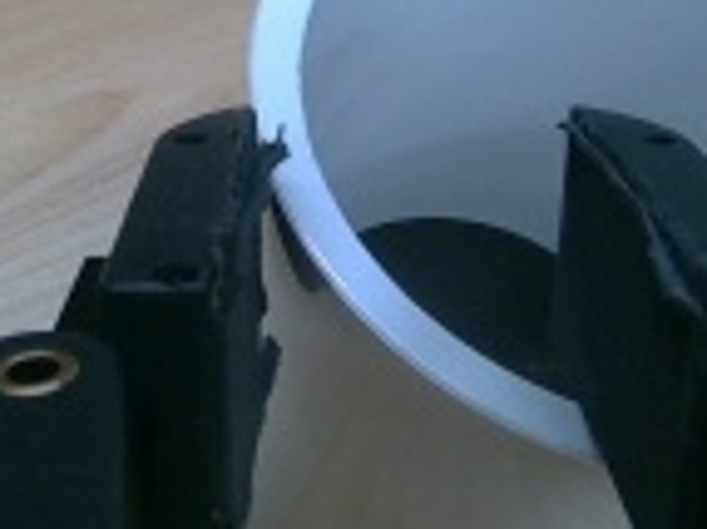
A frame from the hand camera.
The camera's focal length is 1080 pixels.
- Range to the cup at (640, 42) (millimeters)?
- 157 mm.
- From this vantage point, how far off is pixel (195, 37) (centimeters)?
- 23.1 cm.
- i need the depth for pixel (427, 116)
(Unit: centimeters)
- 16.8 cm.
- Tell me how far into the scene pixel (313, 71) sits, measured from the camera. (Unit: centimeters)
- 12.1 cm.
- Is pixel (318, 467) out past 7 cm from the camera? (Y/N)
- Y.
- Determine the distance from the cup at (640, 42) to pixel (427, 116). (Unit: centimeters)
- 3.4 cm.
